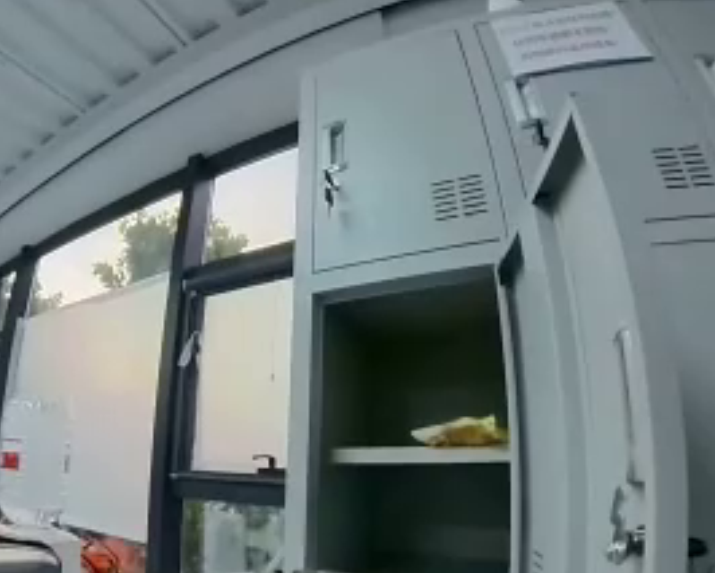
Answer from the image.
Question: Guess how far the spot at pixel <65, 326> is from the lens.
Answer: 1956 mm.

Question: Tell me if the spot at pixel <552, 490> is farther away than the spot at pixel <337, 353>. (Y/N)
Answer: N.

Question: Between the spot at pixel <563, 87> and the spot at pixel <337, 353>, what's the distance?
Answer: 509 mm.

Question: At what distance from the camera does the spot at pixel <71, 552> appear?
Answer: 942 mm.

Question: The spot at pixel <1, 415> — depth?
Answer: 1915 mm.

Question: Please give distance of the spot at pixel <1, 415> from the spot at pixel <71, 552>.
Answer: 1660 mm.

